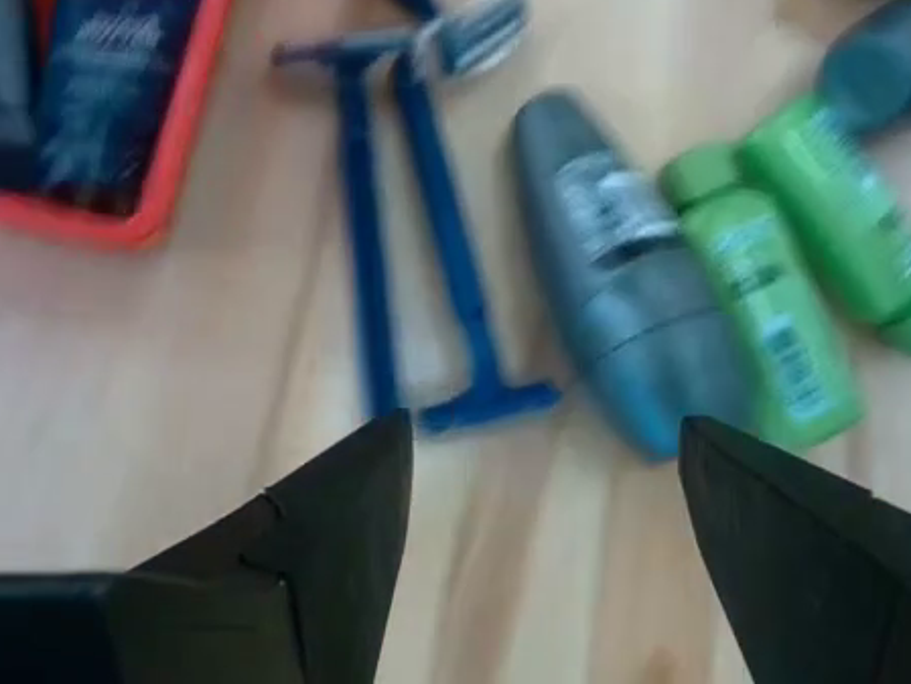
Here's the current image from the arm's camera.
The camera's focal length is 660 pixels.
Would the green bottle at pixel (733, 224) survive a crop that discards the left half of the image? yes
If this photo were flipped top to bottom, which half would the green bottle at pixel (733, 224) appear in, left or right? right
